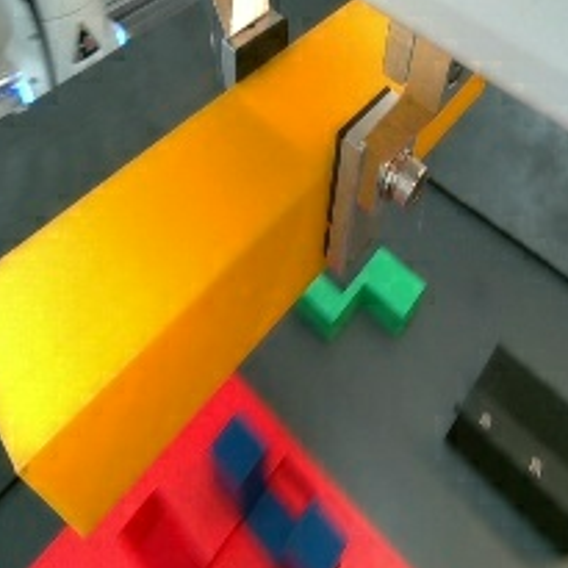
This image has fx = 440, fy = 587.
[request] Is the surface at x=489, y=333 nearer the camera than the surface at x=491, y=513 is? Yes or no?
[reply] no
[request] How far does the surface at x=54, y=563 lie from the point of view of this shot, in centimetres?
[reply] 31.0 cm
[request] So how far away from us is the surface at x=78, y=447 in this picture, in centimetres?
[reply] 9.1 cm
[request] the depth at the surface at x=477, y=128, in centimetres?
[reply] 56.6 cm
